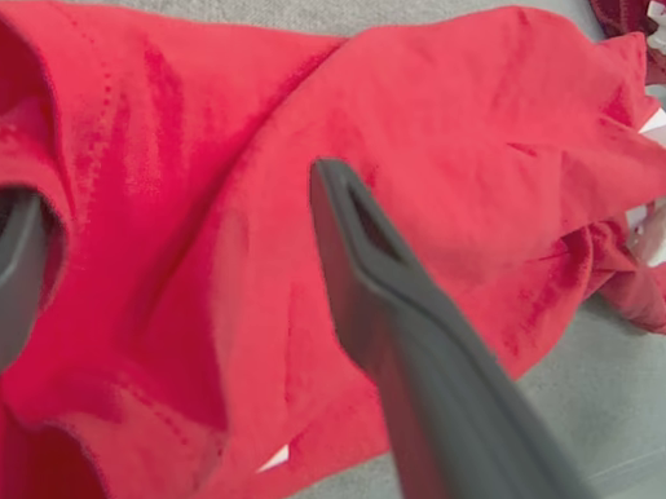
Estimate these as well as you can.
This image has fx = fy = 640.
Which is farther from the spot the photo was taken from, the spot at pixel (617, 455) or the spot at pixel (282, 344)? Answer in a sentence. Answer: In this photo, of the spot at pixel (617, 455) and the spot at pixel (282, 344), the more distant one is the spot at pixel (617, 455).
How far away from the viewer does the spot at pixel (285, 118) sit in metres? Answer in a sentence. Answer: Along the camera's viewing axis, the spot at pixel (285, 118) is 0.139 m out.
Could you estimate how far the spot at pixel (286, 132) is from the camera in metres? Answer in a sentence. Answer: The depth of the spot at pixel (286, 132) is 0.140 m.
